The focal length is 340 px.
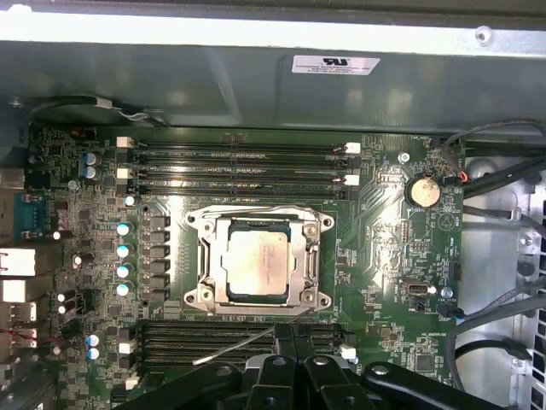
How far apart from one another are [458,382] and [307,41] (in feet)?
0.829

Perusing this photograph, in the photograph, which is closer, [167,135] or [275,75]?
[275,75]

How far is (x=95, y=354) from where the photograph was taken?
0.229 meters

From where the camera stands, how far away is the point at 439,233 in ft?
0.779

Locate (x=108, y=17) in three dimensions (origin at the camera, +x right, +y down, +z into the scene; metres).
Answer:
(-0.040, -0.047, 0.083)

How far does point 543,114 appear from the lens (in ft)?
0.593

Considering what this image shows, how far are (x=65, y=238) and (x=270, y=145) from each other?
0.153 metres

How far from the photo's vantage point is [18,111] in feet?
0.601

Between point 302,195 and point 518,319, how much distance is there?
0.192 metres

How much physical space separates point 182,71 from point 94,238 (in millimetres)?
149

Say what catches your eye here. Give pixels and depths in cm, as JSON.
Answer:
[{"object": "thin silvery locking lever", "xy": [232, 348], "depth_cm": 23.4}, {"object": "cpu cover", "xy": [219, 267], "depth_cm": 23.0}, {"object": "green motherboard", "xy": [384, 283], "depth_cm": 23.8}]

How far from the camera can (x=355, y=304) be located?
0.239 meters

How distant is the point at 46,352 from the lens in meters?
0.234

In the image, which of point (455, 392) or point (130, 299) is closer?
point (455, 392)

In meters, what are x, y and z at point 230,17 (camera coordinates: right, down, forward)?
(-0.010, -0.048, 0.084)

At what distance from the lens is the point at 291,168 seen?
23.2cm

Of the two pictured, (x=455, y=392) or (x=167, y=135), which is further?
(x=167, y=135)

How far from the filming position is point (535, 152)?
0.248 m
